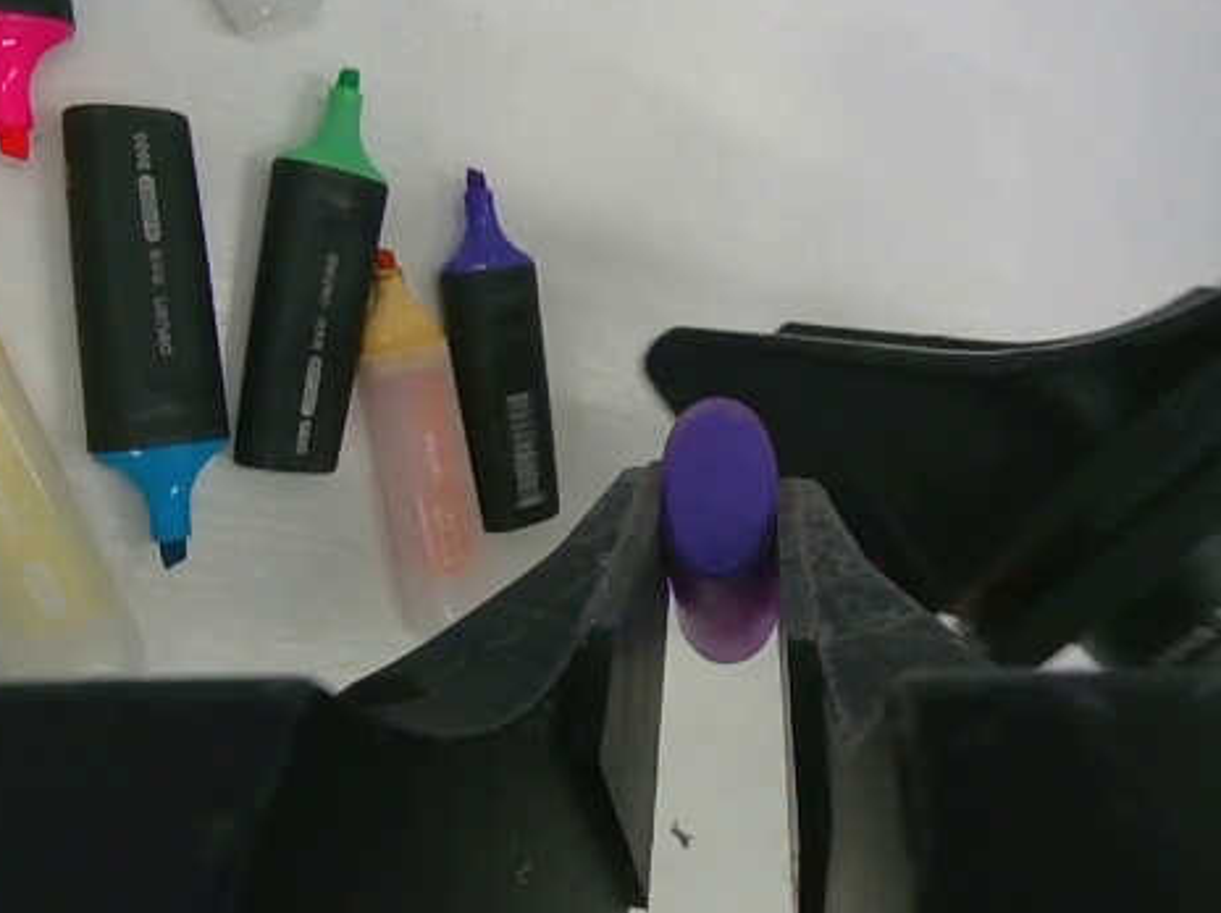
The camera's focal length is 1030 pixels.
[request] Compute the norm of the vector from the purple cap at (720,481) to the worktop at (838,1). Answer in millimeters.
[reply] 316 millimeters or so.
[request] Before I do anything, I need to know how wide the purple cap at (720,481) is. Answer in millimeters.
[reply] Probably around 14 millimeters.
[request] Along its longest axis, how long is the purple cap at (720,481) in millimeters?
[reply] around 35 millimeters
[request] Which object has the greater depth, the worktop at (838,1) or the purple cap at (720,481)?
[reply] The worktop, I'd say.
